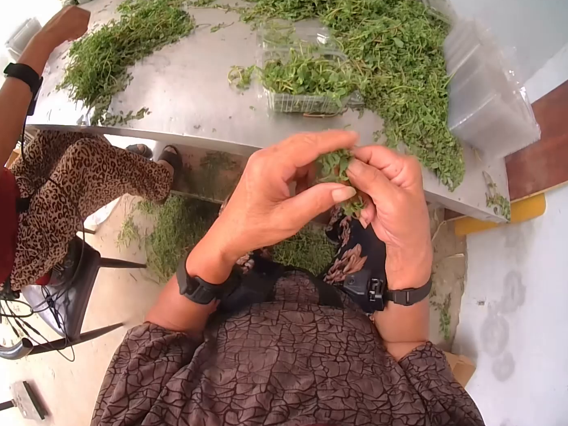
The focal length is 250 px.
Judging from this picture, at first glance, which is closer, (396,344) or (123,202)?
(396,344)

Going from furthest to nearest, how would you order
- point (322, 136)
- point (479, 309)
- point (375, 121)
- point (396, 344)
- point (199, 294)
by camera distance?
point (479, 309) → point (375, 121) → point (396, 344) → point (199, 294) → point (322, 136)

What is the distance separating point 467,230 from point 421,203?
115.6cm

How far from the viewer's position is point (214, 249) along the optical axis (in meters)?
0.210

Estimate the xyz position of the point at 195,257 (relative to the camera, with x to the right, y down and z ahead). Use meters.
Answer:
(-0.083, 0.043, 0.224)

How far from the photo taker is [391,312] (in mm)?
274

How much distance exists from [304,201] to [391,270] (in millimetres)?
148

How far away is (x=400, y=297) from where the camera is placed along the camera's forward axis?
257 mm

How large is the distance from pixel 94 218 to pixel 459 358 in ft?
5.722

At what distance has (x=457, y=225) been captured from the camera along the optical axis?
1.043 meters

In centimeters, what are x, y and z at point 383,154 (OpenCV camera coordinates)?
(8.9, -5.3, 20.9)

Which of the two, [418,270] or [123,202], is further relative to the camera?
[123,202]

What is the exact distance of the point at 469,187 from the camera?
0.330 m

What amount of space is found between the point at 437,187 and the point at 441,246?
91.8 cm

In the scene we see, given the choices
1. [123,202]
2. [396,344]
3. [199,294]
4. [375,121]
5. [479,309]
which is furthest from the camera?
[123,202]

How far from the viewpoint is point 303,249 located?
1.010 m

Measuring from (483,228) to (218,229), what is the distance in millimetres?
1253

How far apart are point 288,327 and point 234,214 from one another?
16.0 centimetres

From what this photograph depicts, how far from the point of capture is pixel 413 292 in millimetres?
249

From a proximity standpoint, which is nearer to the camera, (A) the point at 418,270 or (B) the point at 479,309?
(A) the point at 418,270

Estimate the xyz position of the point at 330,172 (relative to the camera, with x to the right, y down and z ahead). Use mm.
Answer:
(40, -34, 208)

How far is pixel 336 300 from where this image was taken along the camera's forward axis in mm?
400

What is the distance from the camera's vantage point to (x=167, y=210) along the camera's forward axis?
3.318 ft
